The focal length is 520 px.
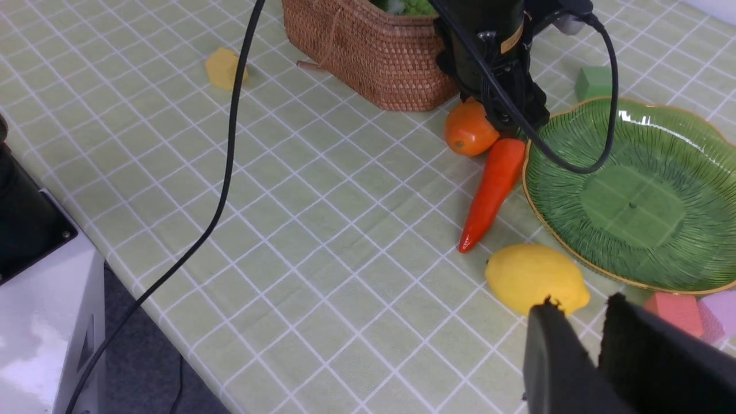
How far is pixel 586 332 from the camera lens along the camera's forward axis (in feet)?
1.592

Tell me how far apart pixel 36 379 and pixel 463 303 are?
42.1cm

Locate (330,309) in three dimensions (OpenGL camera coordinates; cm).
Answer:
(-4.7, -8.9, -50.0)

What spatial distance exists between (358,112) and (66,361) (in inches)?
16.50

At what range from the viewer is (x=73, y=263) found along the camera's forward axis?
0.543 meters

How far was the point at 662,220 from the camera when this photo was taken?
55.5 centimetres

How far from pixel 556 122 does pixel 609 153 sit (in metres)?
0.073

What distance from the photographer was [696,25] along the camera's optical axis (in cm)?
75.3

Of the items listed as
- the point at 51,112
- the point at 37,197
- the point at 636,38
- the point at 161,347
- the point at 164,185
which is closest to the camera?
the point at 37,197

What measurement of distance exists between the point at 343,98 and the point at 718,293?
0.460m

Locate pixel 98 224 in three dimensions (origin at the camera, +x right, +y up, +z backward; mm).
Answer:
(-301, -9, -561)

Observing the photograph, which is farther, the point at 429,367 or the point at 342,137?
the point at 342,137

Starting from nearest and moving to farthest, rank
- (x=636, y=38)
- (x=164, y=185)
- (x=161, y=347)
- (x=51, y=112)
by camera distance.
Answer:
(x=164, y=185) → (x=51, y=112) → (x=636, y=38) → (x=161, y=347)

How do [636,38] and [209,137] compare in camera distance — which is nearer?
[209,137]

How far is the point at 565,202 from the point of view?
0.567 metres

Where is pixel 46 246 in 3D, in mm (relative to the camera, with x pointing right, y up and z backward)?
(-341, -31, -538)

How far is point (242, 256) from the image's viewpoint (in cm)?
53.6

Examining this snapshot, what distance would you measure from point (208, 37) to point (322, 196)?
13.32 inches

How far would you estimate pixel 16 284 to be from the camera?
525 mm

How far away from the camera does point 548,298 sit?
44.3cm

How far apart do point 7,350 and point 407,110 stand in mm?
498

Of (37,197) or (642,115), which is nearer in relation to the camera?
(37,197)

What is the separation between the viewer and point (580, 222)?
21.73 inches
